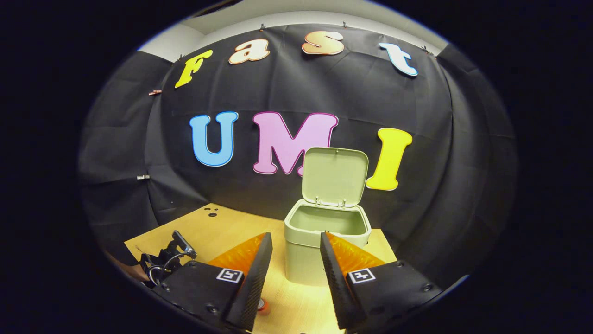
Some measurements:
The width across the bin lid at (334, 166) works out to 19.6 centimeters.
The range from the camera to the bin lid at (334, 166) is 43.0 centimeters.
